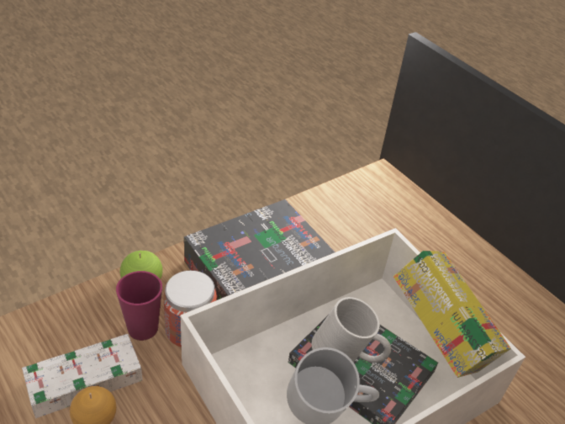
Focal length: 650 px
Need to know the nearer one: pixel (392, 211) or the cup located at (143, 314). cup located at (143, 314)
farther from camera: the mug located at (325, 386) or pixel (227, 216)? pixel (227, 216)
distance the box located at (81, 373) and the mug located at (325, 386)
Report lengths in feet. 1.2
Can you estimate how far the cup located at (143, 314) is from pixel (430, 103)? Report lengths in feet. 2.3
